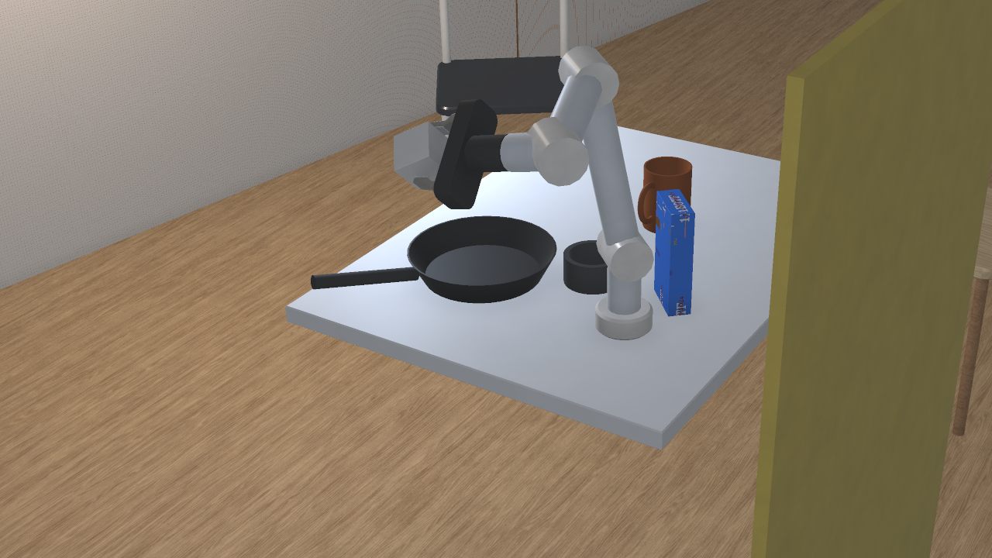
How far is the pan at (466, 260) from me, looking through this camera?
Answer: 2.23 m
please estimate depth for the point at (532, 131)
Answer: 1.72 m
Can you tell how far the box at (674, 252) is from the camera?
Answer: 2.01 m
Depth-wise, the cube at (418, 152) or the point at (265, 276): which comes first?
Answer: The cube at (418, 152)
How far apart are the point at (901, 427) and the cube at (418, 152) in real space, point to point?
Answer: 0.99 m
Between the box at (674, 252) and the point at (532, 131), how far is it?
Answer: 0.39 m
Say the depth of the point at (901, 427).
Answer: 2.26 m
Estimate depth: the point at (785, 469).
Answer: 1.76 m
